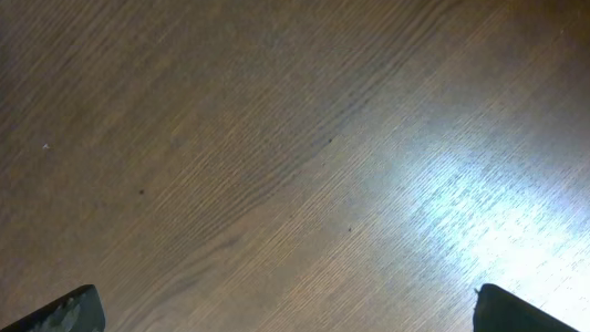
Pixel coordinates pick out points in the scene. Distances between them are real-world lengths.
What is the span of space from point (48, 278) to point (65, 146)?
0.364ft

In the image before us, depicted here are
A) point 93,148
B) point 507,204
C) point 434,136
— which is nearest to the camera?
point 93,148

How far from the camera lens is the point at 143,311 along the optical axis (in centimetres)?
30.1

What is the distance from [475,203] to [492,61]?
0.402 feet

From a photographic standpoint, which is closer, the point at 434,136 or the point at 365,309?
the point at 434,136

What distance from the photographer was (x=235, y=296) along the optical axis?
0.31 meters

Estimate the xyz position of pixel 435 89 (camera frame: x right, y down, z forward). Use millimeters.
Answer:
(116, -64, 299)

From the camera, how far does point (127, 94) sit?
270 mm

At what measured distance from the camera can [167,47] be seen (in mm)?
268

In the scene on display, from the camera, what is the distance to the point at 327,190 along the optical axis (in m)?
0.30

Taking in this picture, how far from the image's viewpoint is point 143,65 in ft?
0.88

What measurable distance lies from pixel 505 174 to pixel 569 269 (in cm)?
12.6

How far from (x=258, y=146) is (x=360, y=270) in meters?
0.14

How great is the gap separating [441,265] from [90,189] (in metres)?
0.31

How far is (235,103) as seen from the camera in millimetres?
281

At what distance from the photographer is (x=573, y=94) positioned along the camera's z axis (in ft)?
1.03

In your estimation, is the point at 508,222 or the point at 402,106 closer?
the point at 402,106

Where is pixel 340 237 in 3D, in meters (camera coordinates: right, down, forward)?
(0.039, 0.062, 0.312)

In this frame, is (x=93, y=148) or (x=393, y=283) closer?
(x=93, y=148)

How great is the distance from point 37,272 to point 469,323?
389 millimetres

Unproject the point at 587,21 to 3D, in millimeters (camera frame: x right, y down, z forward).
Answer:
(247, -122, 305)

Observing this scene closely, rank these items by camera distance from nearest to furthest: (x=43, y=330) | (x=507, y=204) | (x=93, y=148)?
1. (x=43, y=330)
2. (x=93, y=148)
3. (x=507, y=204)

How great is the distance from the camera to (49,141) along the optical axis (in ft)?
0.88
